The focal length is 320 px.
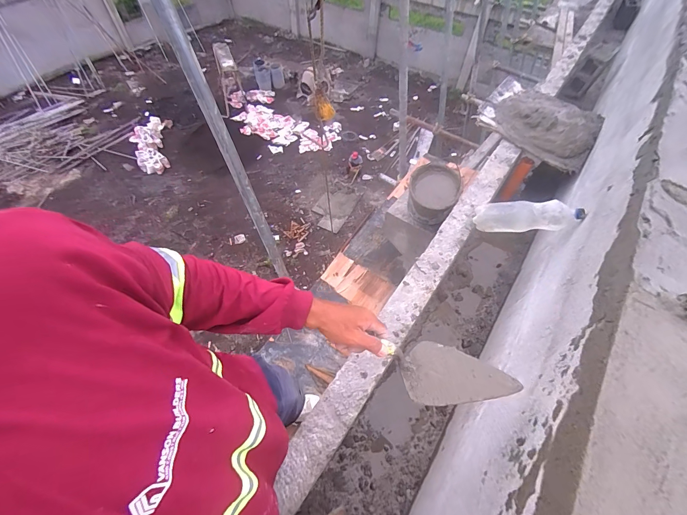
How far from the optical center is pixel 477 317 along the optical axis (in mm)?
1187

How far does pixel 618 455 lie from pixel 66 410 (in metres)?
0.496

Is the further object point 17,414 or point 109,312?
point 109,312

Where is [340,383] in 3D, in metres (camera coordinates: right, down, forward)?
(-0.006, 0.307, 0.778)

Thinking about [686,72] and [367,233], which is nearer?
[686,72]

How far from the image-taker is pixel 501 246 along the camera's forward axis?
4.580 feet

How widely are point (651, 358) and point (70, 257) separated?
0.611 m

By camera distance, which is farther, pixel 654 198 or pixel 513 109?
pixel 513 109

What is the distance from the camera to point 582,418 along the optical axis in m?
0.391

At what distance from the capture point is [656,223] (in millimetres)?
538

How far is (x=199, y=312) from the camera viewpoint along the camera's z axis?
1.415ft

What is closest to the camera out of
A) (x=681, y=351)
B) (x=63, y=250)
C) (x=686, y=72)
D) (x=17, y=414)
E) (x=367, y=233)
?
(x=17, y=414)

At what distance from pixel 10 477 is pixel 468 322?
3.952 ft

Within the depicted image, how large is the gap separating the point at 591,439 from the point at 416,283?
1.983 ft

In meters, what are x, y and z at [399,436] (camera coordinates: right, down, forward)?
(0.169, 0.541, 0.962)

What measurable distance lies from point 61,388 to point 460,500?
668mm

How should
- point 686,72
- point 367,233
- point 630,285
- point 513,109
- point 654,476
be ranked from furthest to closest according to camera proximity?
1. point 367,233
2. point 513,109
3. point 686,72
4. point 630,285
5. point 654,476

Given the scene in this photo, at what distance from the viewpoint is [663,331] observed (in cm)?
42.6

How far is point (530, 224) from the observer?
952mm

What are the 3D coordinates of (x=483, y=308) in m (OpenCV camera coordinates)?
(0.529, 0.195, 1.207)

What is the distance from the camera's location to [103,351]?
0.644ft

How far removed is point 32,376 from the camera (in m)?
0.165

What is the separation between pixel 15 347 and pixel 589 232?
989mm
